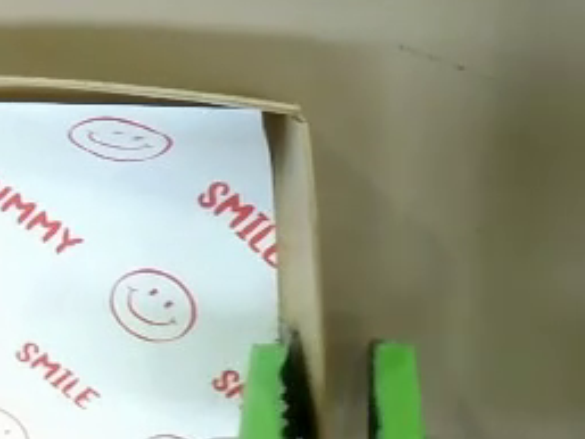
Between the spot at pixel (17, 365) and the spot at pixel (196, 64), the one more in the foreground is the spot at pixel (196, 64).
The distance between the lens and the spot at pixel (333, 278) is 0.159 meters.
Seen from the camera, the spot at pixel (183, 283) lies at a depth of 0.162 meters.
